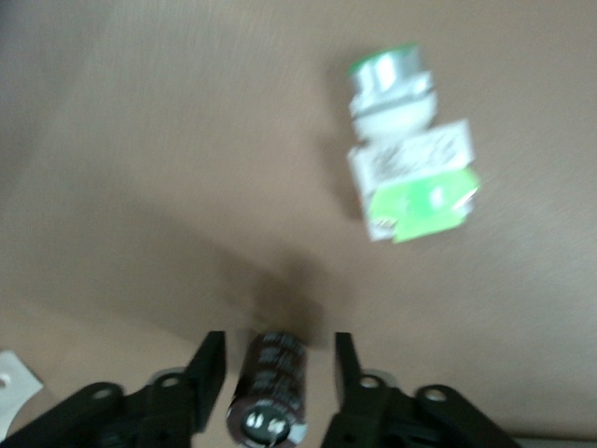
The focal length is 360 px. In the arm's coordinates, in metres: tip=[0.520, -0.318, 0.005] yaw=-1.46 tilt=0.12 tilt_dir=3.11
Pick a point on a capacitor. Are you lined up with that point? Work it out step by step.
Capacitor: pixel (270, 392)
Where the gripper would land: (278, 364)
Error right in the image ≈ 0.000 m
Error up in the image ≈ 0.008 m (measured parallel to the ground, though from here the point appears below the landing spot)
Image right, in the arm's axes = (cos(yaw), sin(yaw)) = (cos(-1.46), sin(-1.46)) = (0.111, -0.994)
Image up, in the arm's axes = (-sin(yaw), cos(yaw)) = (0.994, 0.111)
Move = error right · image right + error up · image up = 0.000 · (0.111, -0.994) + 0.008 · (0.994, 0.111) = (0.008, 0.001) m
New position = tip + move = (0.520, -0.318) + (0.008, 0.001) = (0.528, -0.317) m
Length of the move = √(0.008² + 0.001²) = 0.008 m
Lined up (within 0.02 m)? 0.008 < 0.02, so yes
